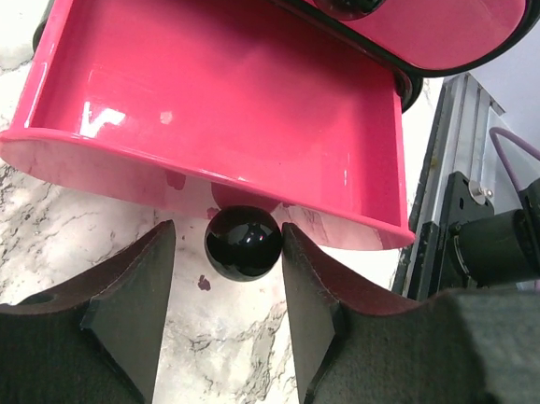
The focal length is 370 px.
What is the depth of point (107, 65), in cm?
15.2
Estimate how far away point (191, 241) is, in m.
0.226
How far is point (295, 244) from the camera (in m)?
0.116
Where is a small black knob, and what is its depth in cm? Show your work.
Pixel: (244, 238)
Edges: (243, 206), (243, 281)
Size in the image = 281 - 206 = 75 px
True size: about 2.8 cm
Distance from the camera = focal length * true size / size in the image = 370 * 2.8 / 75 = 13.8 cm
